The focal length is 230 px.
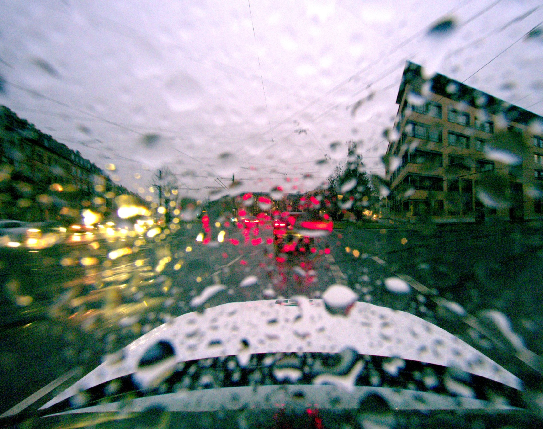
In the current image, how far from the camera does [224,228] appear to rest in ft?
117

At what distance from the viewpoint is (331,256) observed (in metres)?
8.01

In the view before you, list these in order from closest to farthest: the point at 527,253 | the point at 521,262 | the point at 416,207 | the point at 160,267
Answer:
the point at 521,262, the point at 527,253, the point at 160,267, the point at 416,207

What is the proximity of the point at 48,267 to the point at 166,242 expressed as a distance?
21.3 metres

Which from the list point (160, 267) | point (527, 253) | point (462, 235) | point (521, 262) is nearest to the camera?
point (521, 262)

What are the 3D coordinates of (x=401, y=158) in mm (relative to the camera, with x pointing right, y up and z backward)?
(21055, 8930, -35826)

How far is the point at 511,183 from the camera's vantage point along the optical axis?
4288cm

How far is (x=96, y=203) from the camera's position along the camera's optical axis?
76.1 metres

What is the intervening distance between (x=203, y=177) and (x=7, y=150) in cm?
3464

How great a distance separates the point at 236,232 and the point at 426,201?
2778cm

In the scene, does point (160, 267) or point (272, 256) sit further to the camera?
point (160, 267)

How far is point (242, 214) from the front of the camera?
1420 inches

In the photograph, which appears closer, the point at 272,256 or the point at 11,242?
the point at 272,256

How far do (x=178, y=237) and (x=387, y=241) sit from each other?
24.3m

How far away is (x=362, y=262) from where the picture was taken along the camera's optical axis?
22.2 ft

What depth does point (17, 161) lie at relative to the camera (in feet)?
132

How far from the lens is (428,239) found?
1199 cm

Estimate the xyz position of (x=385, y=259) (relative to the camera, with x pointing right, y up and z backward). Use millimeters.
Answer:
(3654, -1408, -7099)

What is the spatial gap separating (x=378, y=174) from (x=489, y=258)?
2180 cm

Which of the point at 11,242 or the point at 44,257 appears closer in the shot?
the point at 44,257

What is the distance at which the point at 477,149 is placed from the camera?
35.1 meters

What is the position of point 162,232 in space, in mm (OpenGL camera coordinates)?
(-12665, -2102, -28345)

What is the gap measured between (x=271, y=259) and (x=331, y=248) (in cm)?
250
